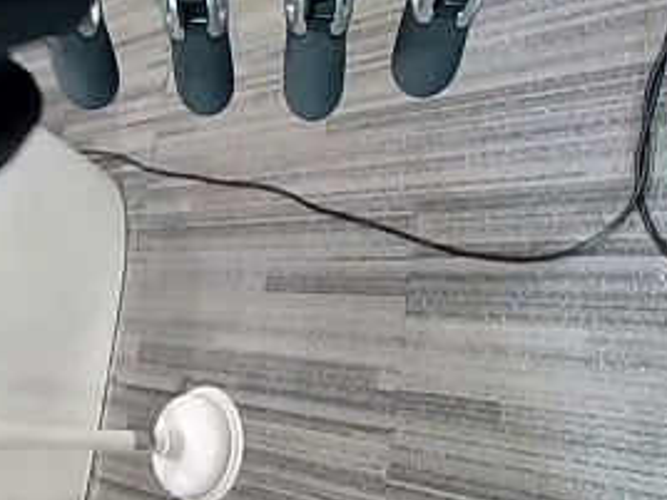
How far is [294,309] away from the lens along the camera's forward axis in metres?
0.852

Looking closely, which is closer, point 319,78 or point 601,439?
point 319,78

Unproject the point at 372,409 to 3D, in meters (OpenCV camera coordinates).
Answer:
(0.036, 0.156, 0.765)

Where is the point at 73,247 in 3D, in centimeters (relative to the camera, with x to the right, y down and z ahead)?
(-34.2, -0.3, 99.5)

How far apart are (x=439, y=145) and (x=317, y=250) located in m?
0.171

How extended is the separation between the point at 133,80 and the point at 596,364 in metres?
0.774

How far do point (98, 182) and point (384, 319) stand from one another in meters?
0.491

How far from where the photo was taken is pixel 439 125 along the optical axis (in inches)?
31.07

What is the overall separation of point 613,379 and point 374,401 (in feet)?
0.733

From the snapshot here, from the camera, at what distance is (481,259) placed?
2.398ft

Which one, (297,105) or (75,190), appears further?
(75,190)

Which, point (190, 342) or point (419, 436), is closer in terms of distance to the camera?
point (419, 436)

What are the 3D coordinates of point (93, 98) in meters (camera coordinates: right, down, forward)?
(-0.051, -0.032, 0.162)

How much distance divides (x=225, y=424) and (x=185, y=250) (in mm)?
240

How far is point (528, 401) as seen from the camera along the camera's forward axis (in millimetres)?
673

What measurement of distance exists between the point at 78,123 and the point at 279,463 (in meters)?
0.669

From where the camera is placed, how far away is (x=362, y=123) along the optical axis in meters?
0.850

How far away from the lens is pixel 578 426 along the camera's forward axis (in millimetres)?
643

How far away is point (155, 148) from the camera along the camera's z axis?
106.7 cm

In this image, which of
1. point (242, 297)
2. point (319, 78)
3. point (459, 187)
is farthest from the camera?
point (242, 297)

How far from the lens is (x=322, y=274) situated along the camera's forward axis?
83.9 centimetres

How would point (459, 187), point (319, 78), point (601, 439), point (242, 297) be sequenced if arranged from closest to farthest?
1. point (319, 78)
2. point (601, 439)
3. point (459, 187)
4. point (242, 297)

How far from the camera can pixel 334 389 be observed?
2.617 ft
